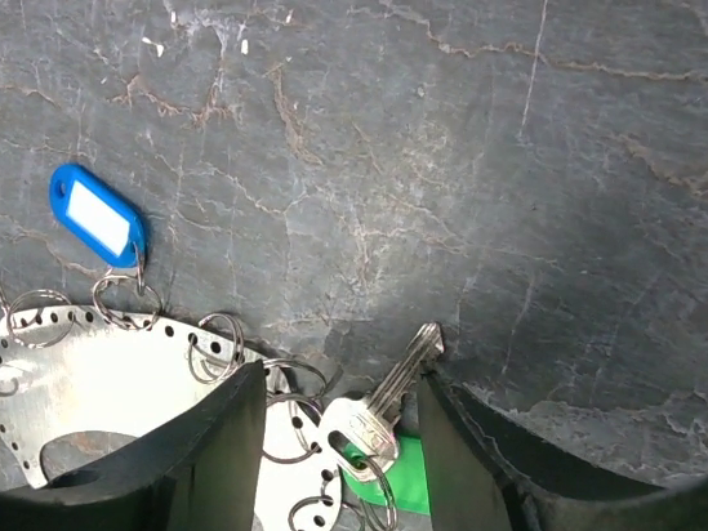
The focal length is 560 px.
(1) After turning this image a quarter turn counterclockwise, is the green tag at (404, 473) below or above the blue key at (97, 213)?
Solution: above
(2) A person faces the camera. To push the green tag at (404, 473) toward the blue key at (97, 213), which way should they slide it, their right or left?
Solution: right
